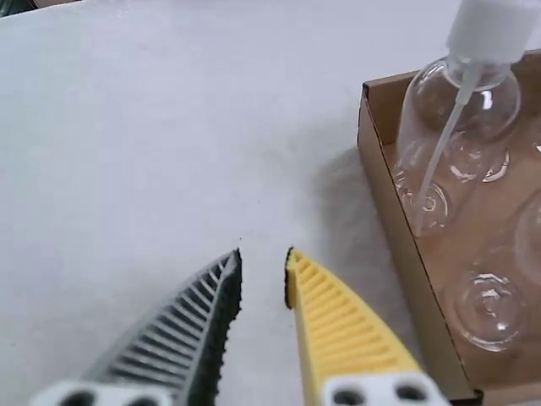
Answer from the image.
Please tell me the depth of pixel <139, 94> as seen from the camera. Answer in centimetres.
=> 33.1 centimetres
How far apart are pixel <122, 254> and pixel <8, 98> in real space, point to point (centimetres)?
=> 21.4 centimetres
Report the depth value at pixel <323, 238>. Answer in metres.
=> 0.252 metres
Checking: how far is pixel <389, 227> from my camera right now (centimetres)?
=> 23.3 centimetres
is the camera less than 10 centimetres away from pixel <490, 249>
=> no
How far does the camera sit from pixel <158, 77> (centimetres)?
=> 34.1 centimetres
